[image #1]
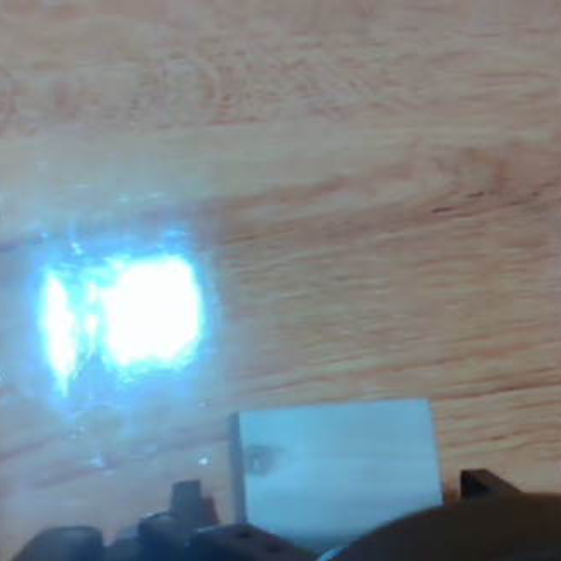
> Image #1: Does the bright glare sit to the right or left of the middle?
left
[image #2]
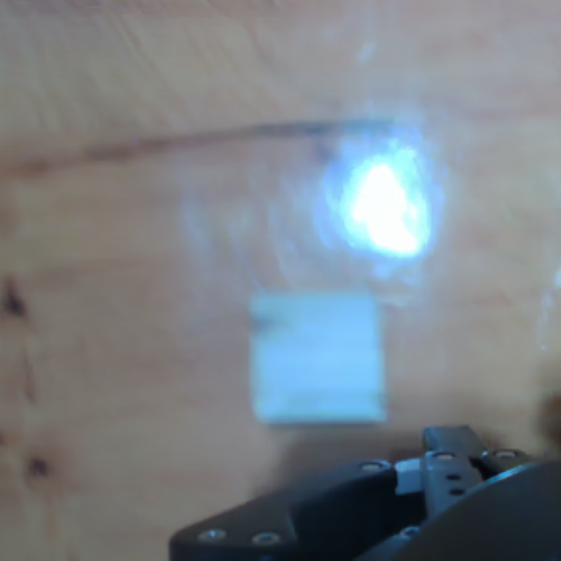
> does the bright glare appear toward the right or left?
right
